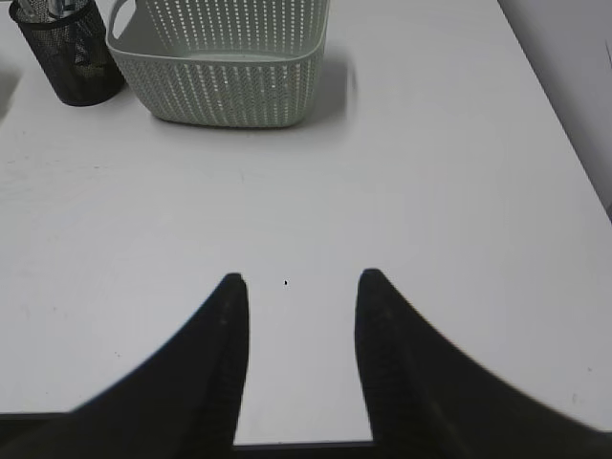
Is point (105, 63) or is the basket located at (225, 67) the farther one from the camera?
point (105, 63)
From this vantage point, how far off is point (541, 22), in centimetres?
approx. 54.3 cm
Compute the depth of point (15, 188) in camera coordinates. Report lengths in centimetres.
approx. 43.7 cm
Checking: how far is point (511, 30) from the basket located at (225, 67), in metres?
approx. 0.363 m
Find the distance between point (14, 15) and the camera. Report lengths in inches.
approx. 17.0 in
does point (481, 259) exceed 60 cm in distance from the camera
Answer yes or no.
no
